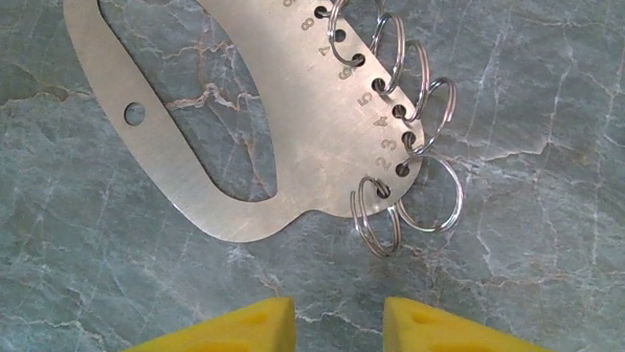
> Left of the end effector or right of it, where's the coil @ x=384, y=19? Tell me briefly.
The coil @ x=384, y=19? right.
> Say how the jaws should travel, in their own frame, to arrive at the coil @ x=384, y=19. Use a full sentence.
The gripper should go 0.5 inches right, 2.2 inches up and 2.6 inches forward.
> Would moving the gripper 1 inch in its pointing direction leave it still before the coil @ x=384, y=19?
yes
